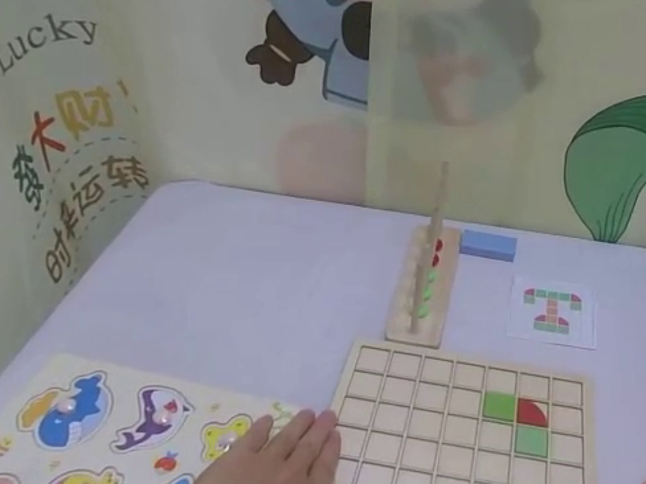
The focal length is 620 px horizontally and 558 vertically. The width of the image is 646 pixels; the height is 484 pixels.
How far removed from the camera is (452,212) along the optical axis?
0.701 m

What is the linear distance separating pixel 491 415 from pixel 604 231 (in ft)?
0.959

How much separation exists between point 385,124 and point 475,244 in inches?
6.78

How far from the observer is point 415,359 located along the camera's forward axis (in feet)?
1.836

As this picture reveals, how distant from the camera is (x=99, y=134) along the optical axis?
79.5 centimetres

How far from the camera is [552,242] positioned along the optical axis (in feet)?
2.185

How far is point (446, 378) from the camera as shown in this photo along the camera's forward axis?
542 millimetres

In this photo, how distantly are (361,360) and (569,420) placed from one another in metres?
0.190

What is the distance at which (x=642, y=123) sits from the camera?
0.564 m

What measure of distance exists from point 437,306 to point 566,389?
0.485 ft

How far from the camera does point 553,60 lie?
1.783 ft

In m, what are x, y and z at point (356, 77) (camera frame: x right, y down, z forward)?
(0.034, -0.182, 0.621)

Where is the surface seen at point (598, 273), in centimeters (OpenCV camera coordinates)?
(29.7, 3.8, 63.7)

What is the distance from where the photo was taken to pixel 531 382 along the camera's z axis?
534 mm

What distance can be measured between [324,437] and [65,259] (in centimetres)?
41.2

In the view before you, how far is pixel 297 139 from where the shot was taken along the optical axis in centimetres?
69.5

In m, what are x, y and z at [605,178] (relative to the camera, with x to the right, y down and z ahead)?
(0.298, -0.075, 0.621)
